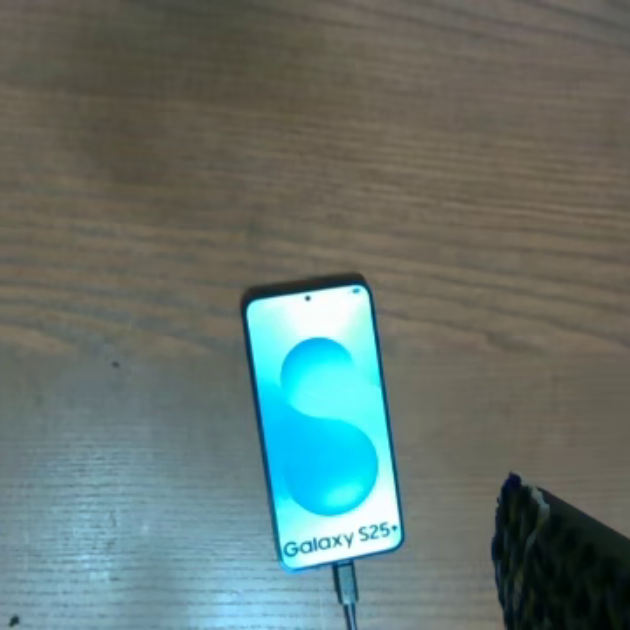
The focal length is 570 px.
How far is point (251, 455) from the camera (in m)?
0.323
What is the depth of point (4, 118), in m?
0.303
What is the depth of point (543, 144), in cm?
35.1
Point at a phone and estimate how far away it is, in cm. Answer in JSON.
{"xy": [319, 391], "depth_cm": 32.0}
